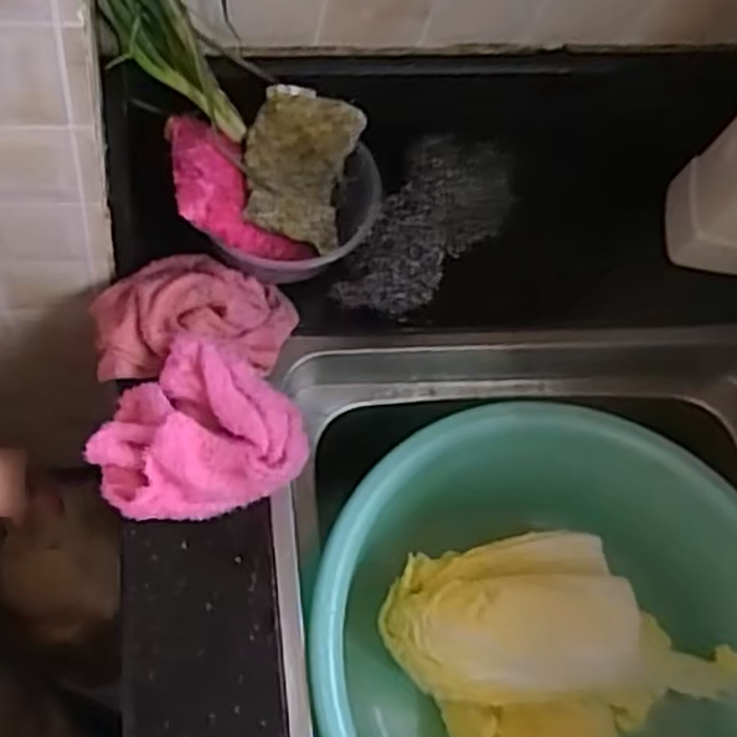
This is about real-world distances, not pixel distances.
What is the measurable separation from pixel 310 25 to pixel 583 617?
0.46 meters

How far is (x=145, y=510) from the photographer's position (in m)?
0.54

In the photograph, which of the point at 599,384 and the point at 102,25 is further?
the point at 599,384

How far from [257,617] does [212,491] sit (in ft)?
0.29

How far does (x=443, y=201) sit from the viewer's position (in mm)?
659

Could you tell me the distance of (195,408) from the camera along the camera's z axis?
580 millimetres

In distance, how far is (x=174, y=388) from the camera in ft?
1.89

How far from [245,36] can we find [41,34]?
21.1cm

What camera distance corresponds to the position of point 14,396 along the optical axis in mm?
810

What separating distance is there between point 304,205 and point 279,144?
47 millimetres

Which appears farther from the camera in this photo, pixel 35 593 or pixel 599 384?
pixel 35 593

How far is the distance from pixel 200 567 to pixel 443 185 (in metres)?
0.33

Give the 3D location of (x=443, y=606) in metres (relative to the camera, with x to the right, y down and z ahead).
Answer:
(0.050, 0.174, 0.619)

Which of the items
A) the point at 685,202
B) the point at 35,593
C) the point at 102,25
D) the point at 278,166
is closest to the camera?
the point at 102,25

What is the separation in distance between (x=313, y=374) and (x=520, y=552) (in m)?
0.21

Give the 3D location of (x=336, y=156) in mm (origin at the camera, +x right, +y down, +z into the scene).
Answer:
(-29, -153, 641)

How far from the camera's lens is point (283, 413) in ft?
1.88

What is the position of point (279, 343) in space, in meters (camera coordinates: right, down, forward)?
(-0.069, -0.017, 0.621)

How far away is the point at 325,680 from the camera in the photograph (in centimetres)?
55.5

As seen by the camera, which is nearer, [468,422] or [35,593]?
[468,422]

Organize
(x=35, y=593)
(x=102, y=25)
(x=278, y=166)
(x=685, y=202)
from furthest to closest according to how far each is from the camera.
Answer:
(x=35, y=593)
(x=685, y=202)
(x=278, y=166)
(x=102, y=25)

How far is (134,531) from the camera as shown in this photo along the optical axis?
1.790 feet

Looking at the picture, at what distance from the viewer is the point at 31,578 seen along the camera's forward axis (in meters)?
1.00
